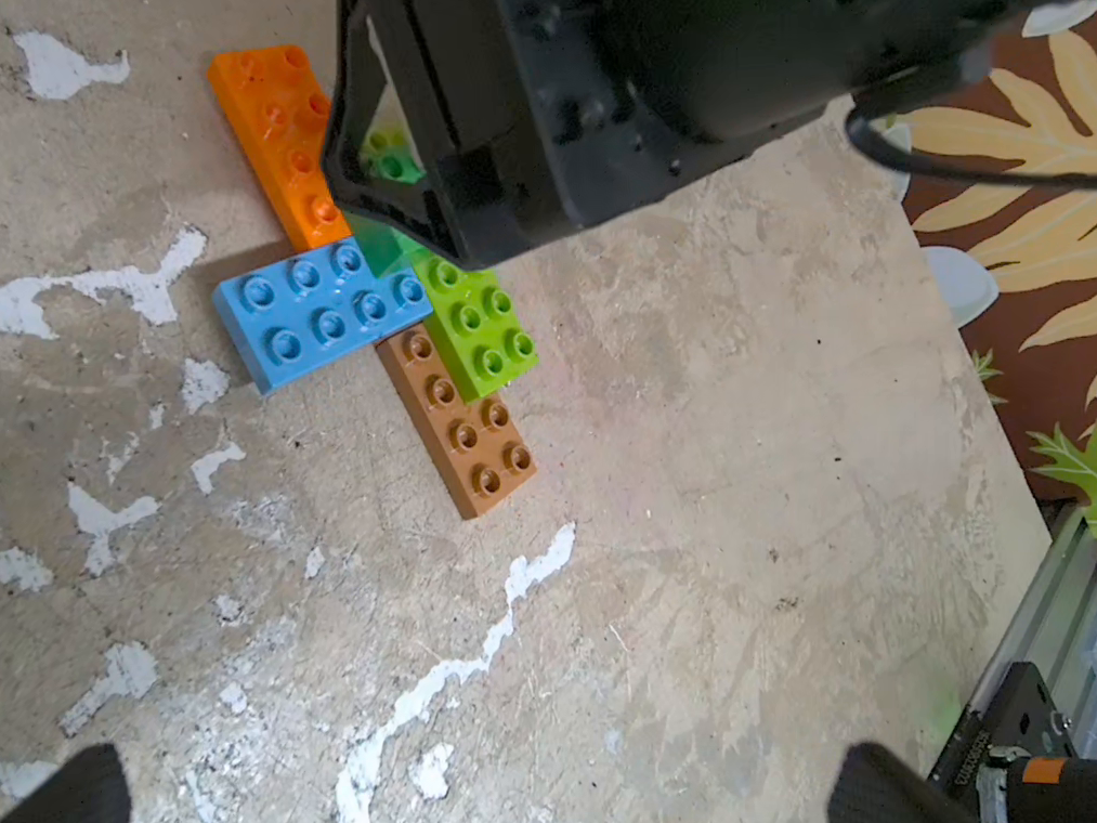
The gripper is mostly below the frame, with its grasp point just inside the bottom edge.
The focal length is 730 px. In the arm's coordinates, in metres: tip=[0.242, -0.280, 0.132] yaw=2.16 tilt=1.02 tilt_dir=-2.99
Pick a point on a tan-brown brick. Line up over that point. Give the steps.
Tan-brown brick: pixel (459, 435)
Spot straight below the gripper: (220, 757)
Gap right in the picture ≈ 0.062 m
Gap up in the picture ≈ 0.089 m
Picture right, in the arm's axes = (cos(yaw), sin(yaw)) = (cos(2.16), sin(2.16)) = (-0.556, 0.831)
Picture up, in the arm's axes = (-sin(yaw), cos(yaw)) = (-0.831, -0.556)
Move = gap right × picture right + gap up × picture up = 0.062 × (-0.556, 0.831) + 0.089 × (-0.831, -0.556) = (-0.108, 0.002) m
New position = tip + move = (0.242, -0.280) + (-0.108, 0.002) = (0.134, -0.278) m
Distance to move = √((-0.108)² + 0.002²) = 0.108 m
Lined up before the move (within 0.02 m)? 0.108 ≥ 0.02, so no
